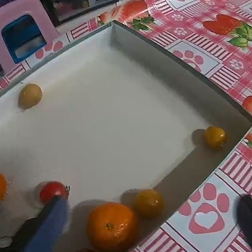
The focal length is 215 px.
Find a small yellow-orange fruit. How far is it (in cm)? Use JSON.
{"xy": [148, 202], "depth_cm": 15.6}
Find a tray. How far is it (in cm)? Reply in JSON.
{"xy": [184, 73], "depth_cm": 21.1}
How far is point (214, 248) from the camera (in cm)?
15.6
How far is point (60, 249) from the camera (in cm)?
15.4
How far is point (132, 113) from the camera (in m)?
0.217
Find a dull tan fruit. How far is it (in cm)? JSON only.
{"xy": [29, 95], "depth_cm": 21.1}
